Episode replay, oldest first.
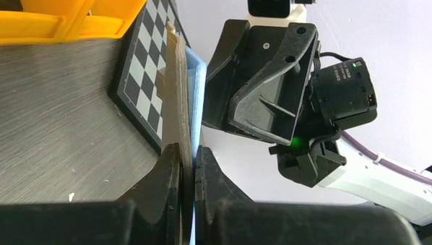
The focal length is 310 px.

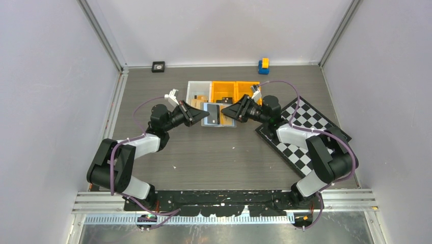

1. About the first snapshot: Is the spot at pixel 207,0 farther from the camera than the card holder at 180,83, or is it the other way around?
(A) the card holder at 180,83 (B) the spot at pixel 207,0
B
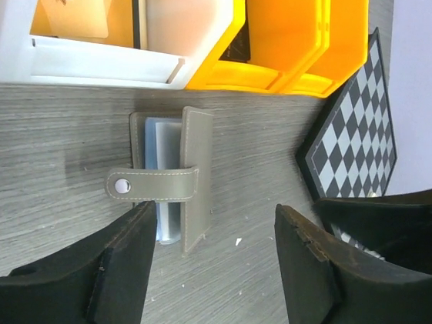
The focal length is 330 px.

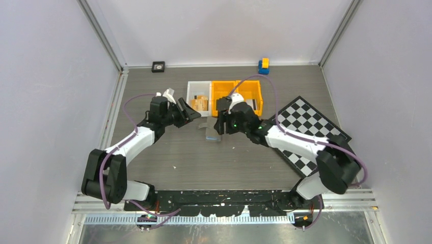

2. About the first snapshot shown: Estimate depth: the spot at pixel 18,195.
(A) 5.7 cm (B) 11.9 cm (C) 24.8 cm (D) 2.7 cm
C
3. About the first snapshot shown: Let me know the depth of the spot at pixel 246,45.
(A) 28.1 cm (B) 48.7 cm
A
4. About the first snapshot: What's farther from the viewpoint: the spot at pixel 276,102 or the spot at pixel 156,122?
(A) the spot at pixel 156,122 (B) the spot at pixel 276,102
A
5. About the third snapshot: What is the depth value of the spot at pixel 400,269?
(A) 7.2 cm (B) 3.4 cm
A
